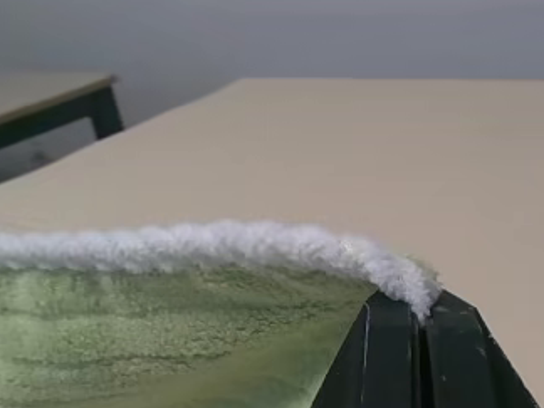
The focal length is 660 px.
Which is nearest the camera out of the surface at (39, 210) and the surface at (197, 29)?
the surface at (39, 210)
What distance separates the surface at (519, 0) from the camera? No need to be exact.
1.2 m
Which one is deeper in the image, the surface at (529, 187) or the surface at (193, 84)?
the surface at (193, 84)
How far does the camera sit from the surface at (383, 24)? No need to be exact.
1.4 m
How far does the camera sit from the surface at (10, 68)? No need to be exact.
2.2 m
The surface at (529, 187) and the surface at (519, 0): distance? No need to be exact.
0.7 m
